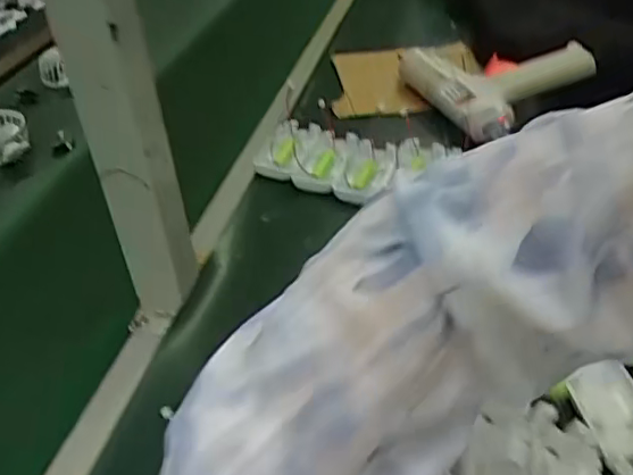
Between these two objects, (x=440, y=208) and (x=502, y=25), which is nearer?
(x=440, y=208)

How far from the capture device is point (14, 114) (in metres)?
0.675

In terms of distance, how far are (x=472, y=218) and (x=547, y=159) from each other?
0.108 ft

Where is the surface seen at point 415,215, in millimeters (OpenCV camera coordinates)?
(38, -8, 250)

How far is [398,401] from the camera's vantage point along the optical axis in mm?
238

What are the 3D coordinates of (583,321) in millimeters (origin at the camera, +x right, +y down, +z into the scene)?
(92, 29, 228)

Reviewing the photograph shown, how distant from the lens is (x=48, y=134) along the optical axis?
70.2 cm

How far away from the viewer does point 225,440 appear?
0.729ft

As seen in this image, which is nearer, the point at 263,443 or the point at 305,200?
the point at 263,443

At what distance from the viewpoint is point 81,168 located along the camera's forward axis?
0.428m

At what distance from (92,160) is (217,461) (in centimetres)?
26.1

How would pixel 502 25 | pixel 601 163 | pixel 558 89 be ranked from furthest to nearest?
pixel 502 25, pixel 558 89, pixel 601 163

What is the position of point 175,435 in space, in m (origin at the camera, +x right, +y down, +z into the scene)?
(-0.053, 0.074, 0.245)

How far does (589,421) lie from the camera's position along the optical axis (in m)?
0.415

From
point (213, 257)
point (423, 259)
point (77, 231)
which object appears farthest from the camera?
point (213, 257)

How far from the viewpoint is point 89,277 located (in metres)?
0.474

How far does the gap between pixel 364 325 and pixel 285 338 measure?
30 mm

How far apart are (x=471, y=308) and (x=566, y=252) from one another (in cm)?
3.8

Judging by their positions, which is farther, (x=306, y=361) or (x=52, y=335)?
(x=52, y=335)

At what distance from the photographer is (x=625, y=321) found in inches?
8.92

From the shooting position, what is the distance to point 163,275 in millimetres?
475

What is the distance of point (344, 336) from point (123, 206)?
0.250m

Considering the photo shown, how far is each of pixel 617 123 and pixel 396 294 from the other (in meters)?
0.093
